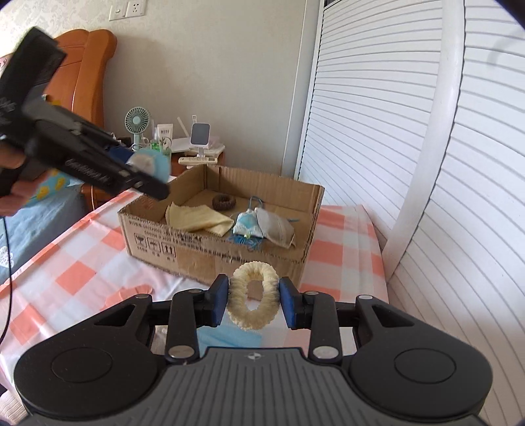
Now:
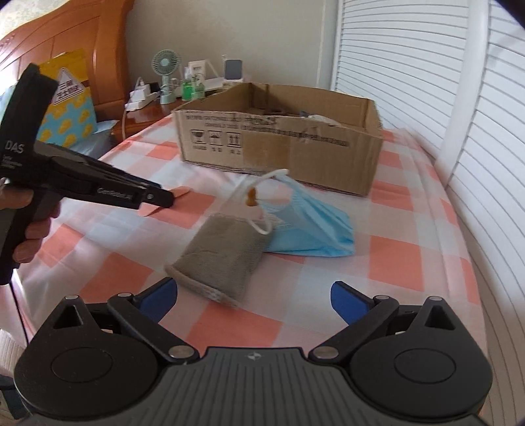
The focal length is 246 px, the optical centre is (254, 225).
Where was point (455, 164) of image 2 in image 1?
[402, 254]
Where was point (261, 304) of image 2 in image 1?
hidden
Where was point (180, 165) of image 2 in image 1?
[127, 259]
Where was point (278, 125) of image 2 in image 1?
[204, 245]
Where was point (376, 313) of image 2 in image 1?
on the gripper
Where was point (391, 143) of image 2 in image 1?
[340, 230]
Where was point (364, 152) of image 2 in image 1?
[283, 275]
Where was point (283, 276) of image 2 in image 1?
hidden
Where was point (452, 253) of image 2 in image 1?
hidden
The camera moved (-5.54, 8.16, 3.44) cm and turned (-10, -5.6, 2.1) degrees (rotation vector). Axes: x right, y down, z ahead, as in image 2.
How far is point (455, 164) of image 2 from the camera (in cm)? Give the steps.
In image 1: (402, 254)
Lens distortion: too large to triangulate
Estimated depth ≈ 30.2 cm
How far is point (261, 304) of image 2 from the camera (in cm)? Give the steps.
In image 1: hidden, so can't triangulate
Estimated depth ≈ 17.3 cm
